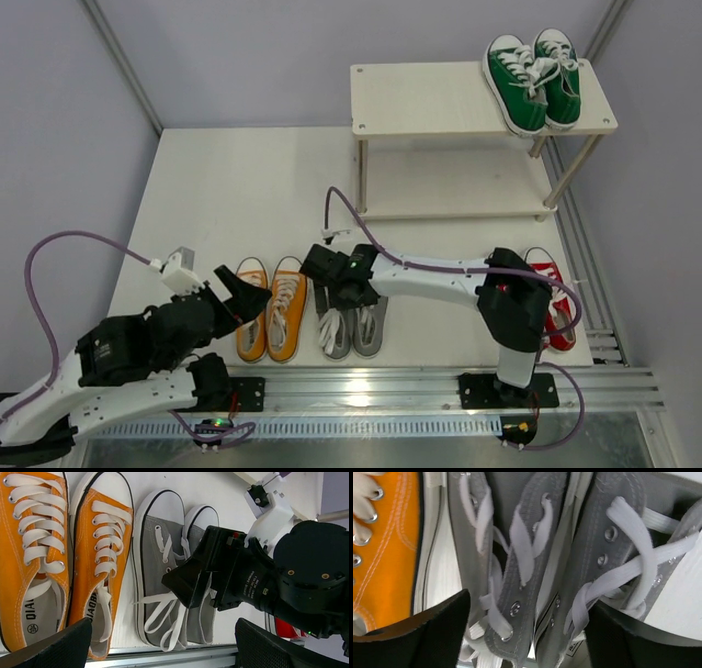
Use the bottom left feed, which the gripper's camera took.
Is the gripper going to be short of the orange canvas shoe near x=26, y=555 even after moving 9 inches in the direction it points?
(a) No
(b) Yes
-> (a) No
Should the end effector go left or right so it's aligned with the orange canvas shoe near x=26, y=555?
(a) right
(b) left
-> (b) left
